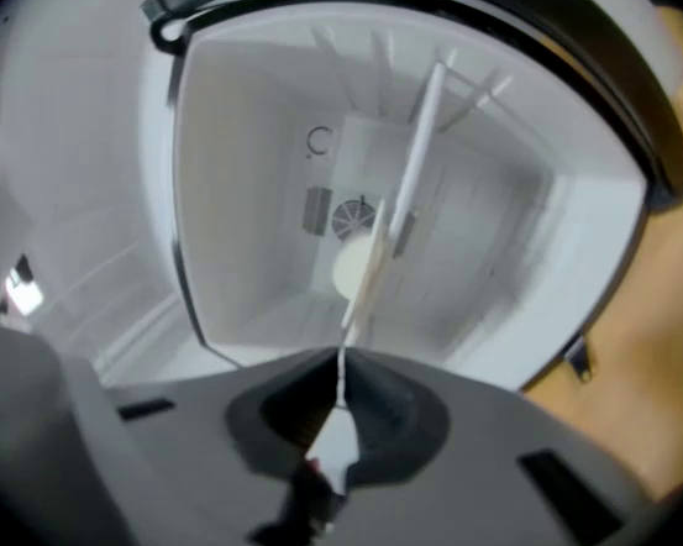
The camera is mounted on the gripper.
Between the tilted plate at (x=355, y=267) and the spot at pixel (x=465, y=211), the greater distance from the camera belongs to the spot at pixel (x=465, y=211).
The camera is separated from the spot at pixel (x=182, y=190) by 124 millimetres.
Given the spot at pixel (x=318, y=143) and the spot at pixel (x=502, y=332), the farther one from the lens is the spot at pixel (x=318, y=143).
The spot at pixel (x=395, y=282) lies at roughly 344 millimetres from the camera.
Of the two, the spot at pixel (x=195, y=311) and the spot at pixel (x=415, y=260), the farther is the spot at pixel (x=415, y=260).
The vector from the tilted plate at (x=355, y=267) to the spot at pixel (x=465, y=211) has a length of 220 millimetres.
The real-world distance between the spot at pixel (x=502, y=332) and the spot at pixel (x=195, y=311) is approximately 404 millimetres.
